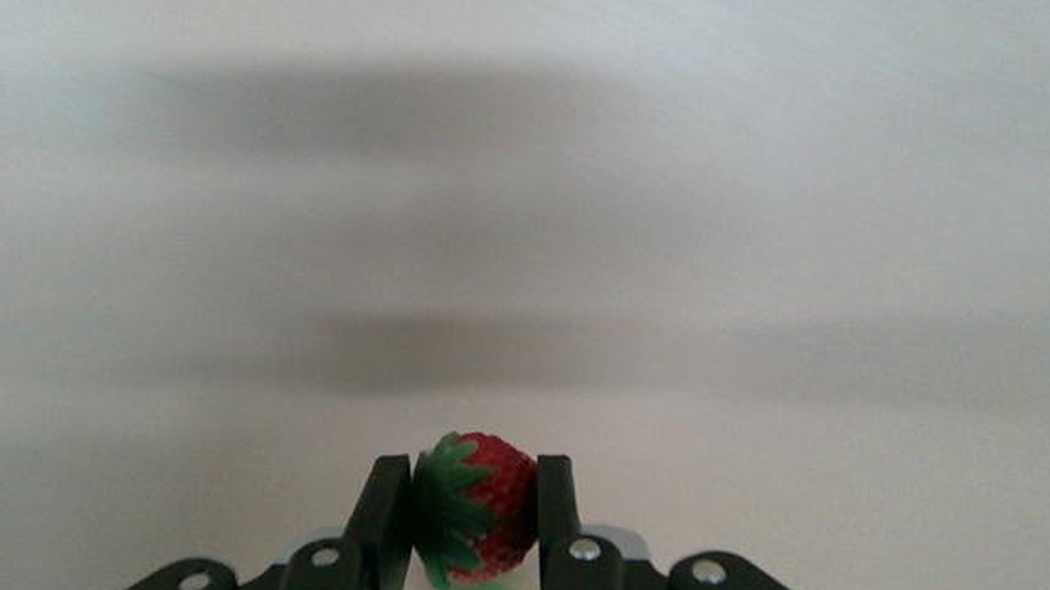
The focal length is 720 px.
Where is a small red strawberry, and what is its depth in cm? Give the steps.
Position in the image: (472, 481)
Opposite edges: (472, 432), (477, 580)
Size in pixels = sqrt((477 - 472)^2 + (580 - 432)^2) = 148 px
Real size ≈ 3.0 cm
Depth = focal length * real size / size in pixels = 720 * 3.0 / 148 = 14.6 cm
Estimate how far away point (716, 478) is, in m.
0.27
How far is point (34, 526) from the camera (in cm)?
28.8
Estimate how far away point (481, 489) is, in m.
0.15
